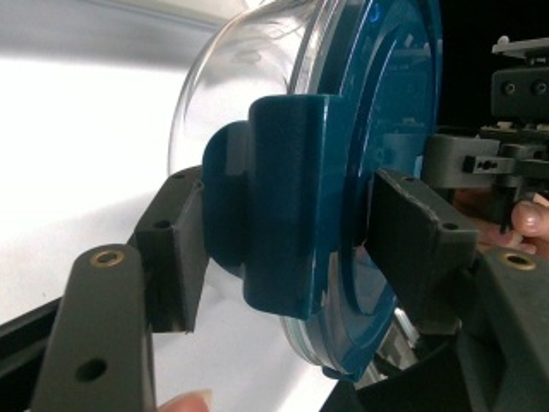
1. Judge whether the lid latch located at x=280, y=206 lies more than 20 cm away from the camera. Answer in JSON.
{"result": false}
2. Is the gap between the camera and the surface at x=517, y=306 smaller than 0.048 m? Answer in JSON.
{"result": false}
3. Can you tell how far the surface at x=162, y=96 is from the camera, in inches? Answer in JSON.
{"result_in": 9.9}
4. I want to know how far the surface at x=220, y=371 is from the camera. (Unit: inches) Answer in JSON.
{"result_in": 7.7}
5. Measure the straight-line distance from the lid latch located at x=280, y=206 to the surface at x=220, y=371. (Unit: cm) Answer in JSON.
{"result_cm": 13.5}
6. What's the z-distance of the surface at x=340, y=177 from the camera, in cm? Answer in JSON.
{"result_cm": 10.0}
